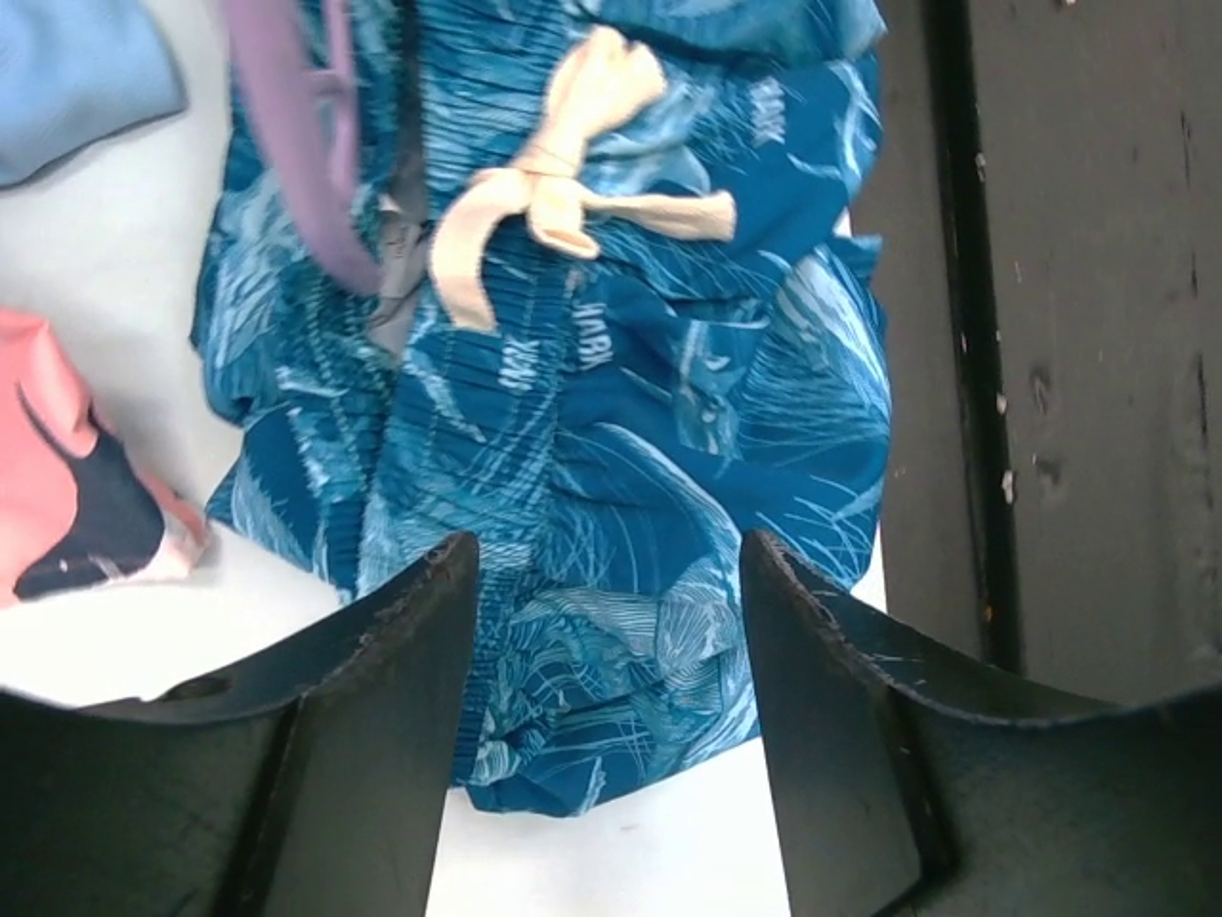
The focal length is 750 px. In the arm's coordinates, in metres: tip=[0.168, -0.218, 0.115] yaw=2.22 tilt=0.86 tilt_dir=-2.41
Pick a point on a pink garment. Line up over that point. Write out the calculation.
Pink garment: at (86, 520)
Where the gripper would land: (624, 534)
Offset right in the image ≈ -0.185 m
Offset up in the image ≈ 0.000 m
Image right, in the arm's axes = (cos(yaw), sin(yaw)) = (cos(2.22), sin(2.22)) = (-0.605, 0.797)
Image up, in the arm's axes = (-sin(yaw), cos(yaw)) = (-0.797, -0.605)
Move = offset right · image right + offset up · image up = -0.185 · (-0.605, 0.797) + 0.000 · (-0.797, -0.605) = (0.112, -0.147) m
Target = tip + move = (0.168, -0.218) + (0.112, -0.147) = (0.280, -0.365) m
Distance to move = √(0.112² + (-0.147)²) = 0.185 m
Lined up before the move (within 0.02 m)? 0.185 ≥ 0.02, so no
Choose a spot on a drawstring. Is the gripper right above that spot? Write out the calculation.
Drawstring: at (608, 77)
Where the gripper would land: (624, 534)
Offset right in the image ≈ -0.005 m
Offset up in the image ≈ 0.122 m
Image right, in the arm's axes = (cos(yaw), sin(yaw)) = (cos(2.22), sin(2.22)) = (-0.605, 0.797)
Image up, in the arm's axes = (-sin(yaw), cos(yaw)) = (-0.797, -0.605)
Move = offset right · image right + offset up · image up = -0.005 · (-0.605, 0.797) + 0.122 · (-0.797, -0.605) = (-0.094, -0.078) m
Target = tip + move = (0.168, -0.218) + (-0.094, -0.078) = (0.074, -0.296) m
Distance to move = √((-0.094)² + (-0.078)²) = 0.122 m
Lined up (within 0.02 m)? 0.122 ≥ 0.02, so no
